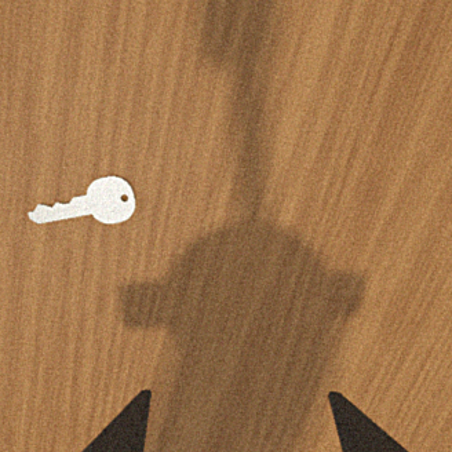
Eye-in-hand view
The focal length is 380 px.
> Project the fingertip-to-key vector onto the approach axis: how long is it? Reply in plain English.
0.072 m.
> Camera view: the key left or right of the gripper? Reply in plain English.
Pretty sure it's left.
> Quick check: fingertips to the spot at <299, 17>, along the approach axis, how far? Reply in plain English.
The spot at <299, 17>: 0.099 m.
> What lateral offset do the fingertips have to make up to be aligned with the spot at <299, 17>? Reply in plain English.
0.025 m right or so.
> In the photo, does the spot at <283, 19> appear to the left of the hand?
no
